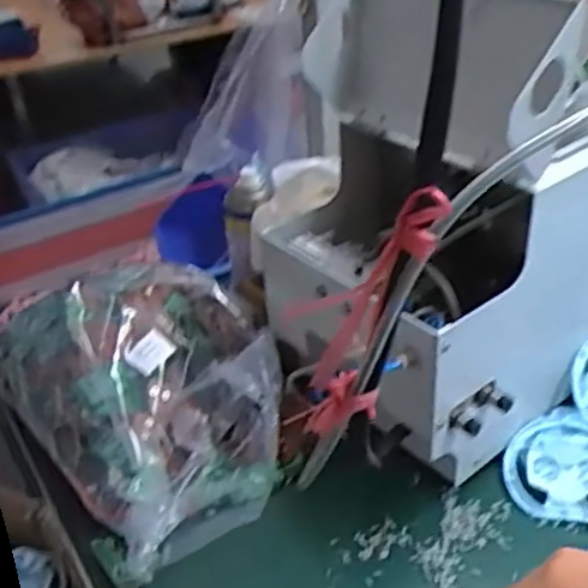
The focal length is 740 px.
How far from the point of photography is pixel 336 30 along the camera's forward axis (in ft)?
2.117

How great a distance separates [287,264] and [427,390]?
16.8 centimetres

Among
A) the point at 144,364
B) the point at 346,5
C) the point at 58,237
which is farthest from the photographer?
the point at 58,237

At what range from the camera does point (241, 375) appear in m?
0.602

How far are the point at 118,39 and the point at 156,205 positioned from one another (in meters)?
0.431

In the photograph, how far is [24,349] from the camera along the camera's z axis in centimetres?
71.1

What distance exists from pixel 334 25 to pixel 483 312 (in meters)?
0.284

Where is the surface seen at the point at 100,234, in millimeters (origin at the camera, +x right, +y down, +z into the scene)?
(-483, -148, 1851)

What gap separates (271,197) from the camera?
29.64 inches

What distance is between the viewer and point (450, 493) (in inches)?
25.41

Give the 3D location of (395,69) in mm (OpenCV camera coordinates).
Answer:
(82, -182, 593)

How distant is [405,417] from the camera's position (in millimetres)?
604

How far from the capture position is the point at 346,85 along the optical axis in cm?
63.4

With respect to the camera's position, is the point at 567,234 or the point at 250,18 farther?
the point at 250,18

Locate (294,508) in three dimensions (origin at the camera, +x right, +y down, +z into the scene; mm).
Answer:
(1, 210, 723)

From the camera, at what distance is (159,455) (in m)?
0.653

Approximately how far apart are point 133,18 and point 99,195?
47.5 cm

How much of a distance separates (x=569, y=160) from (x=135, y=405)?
425 mm

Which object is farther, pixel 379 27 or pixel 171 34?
pixel 171 34

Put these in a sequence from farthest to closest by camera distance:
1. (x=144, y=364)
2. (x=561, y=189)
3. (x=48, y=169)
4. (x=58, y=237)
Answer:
1. (x=48, y=169)
2. (x=58, y=237)
3. (x=144, y=364)
4. (x=561, y=189)

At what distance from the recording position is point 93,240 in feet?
6.086

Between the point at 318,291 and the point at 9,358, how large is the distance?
0.312m

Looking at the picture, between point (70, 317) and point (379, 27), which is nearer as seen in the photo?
point (379, 27)
